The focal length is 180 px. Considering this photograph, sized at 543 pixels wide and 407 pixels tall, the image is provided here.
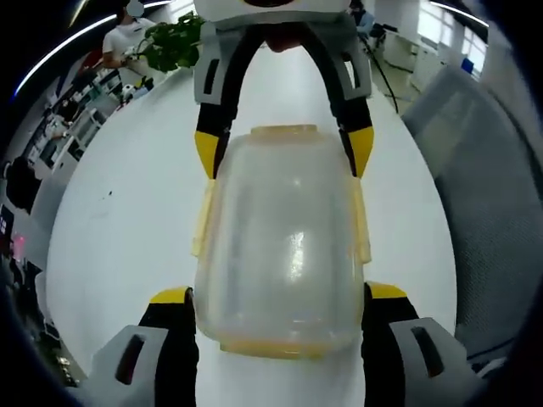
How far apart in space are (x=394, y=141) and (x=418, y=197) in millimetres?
105

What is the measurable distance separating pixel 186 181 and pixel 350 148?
0.221m

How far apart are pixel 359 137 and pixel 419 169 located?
0.587 ft

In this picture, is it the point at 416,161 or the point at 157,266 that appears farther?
the point at 416,161

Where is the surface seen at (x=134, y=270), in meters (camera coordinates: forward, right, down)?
(0.184, -0.202, 0.095)

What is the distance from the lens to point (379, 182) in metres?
0.202

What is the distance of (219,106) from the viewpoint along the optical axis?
110 mm

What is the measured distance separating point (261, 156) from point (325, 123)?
5.70 inches

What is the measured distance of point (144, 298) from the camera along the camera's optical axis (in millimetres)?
165

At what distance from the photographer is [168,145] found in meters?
0.290

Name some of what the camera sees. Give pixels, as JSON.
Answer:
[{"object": "side latches", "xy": [202, 222]}, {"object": "grey mesh chair", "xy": [492, 237]}, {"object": "clear plastic food container", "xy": [284, 246]}, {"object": "green plant", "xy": [170, 42]}, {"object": "white table", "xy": [119, 212]}]

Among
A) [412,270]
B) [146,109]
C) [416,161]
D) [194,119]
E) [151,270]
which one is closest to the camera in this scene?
[412,270]

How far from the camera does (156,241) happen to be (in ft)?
0.661

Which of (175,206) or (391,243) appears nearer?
(391,243)

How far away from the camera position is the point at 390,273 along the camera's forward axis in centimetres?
15.3

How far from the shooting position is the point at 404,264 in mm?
153

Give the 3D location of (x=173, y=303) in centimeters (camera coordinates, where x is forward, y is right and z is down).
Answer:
(7.4, -5.5, 5.3)

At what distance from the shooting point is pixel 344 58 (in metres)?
0.082
